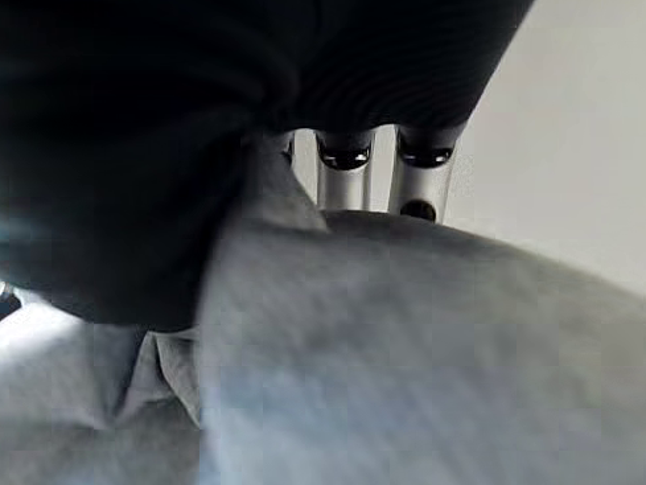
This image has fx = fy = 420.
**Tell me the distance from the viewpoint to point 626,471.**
5.8 centimetres

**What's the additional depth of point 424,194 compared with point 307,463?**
6.4 centimetres

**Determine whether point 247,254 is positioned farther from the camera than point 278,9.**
yes

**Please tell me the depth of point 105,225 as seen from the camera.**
6.1 centimetres

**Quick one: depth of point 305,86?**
7.3 centimetres

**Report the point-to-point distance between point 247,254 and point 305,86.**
3.1 centimetres

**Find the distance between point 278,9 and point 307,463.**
6.3 centimetres

